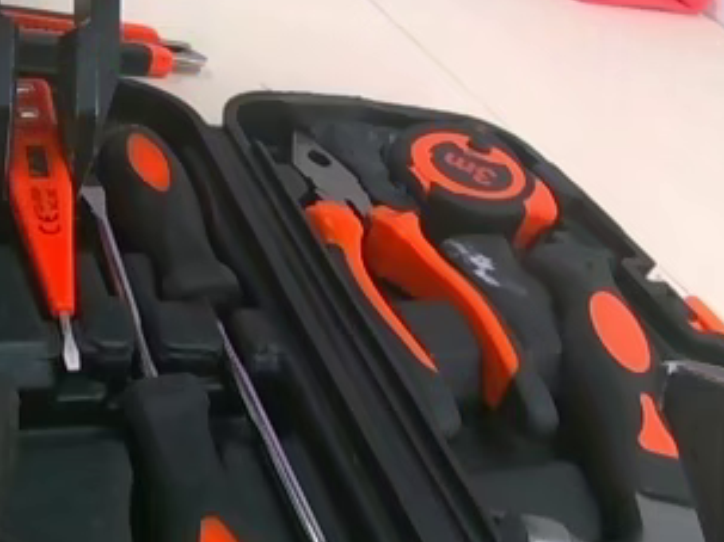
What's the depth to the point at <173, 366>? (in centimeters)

23.2 centimeters

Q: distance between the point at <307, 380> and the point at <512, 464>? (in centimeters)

6.1 centimeters

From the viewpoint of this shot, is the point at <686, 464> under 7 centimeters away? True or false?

false

